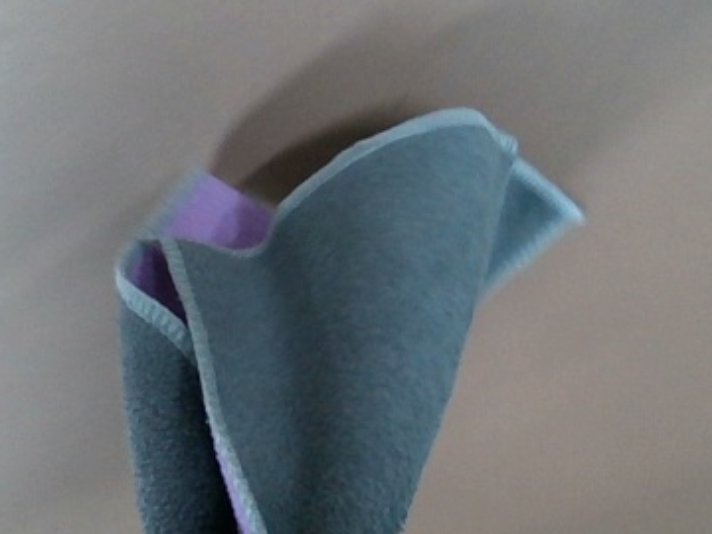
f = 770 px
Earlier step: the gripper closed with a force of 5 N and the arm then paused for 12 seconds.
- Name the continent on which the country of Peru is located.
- South America
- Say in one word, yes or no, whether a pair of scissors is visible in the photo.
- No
- Is the spot at pixel x=202, y=495 out past 40cm from the camera?
- no
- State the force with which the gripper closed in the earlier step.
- The gripper closed with a force of 5 N.
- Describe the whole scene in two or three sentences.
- A folded, soft-looking cloth stands out in front of a plain greyish-beige surface. It is grey-blue on one side and purple on the other, with a lighter blue stitched edge. The image is slightly blurry, and there is a soft shadow behind the cloth.
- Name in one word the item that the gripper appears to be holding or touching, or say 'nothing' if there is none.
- Cloth
- what is distance of the spot at pixel x=598, y=339 to the camera
(Unit: centimeters)
- 35.6cm
